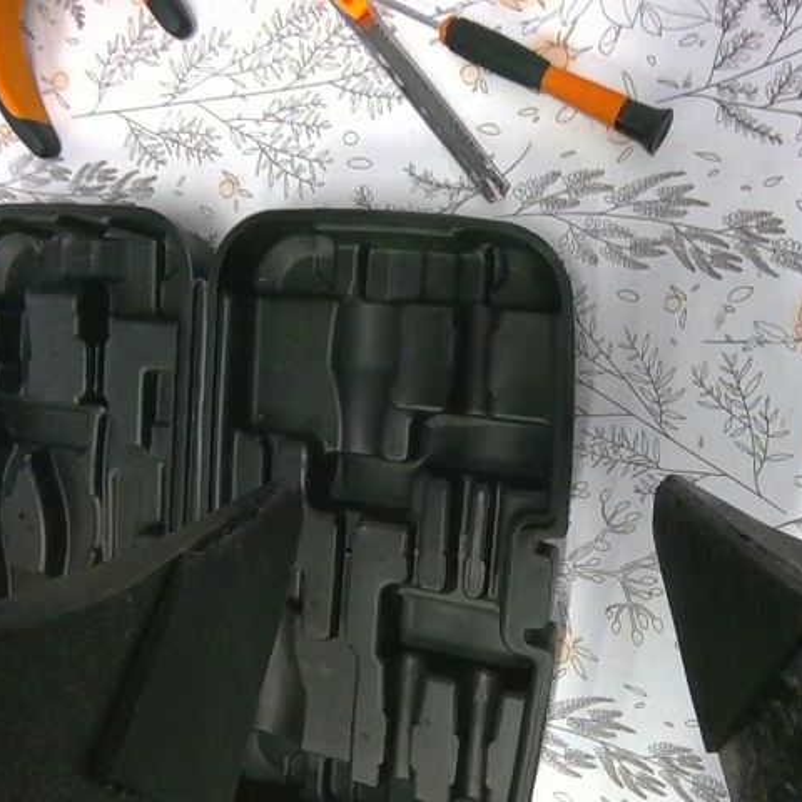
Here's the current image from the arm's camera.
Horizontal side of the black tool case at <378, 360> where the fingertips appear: right
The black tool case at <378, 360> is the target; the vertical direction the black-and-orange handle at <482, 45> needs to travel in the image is down.
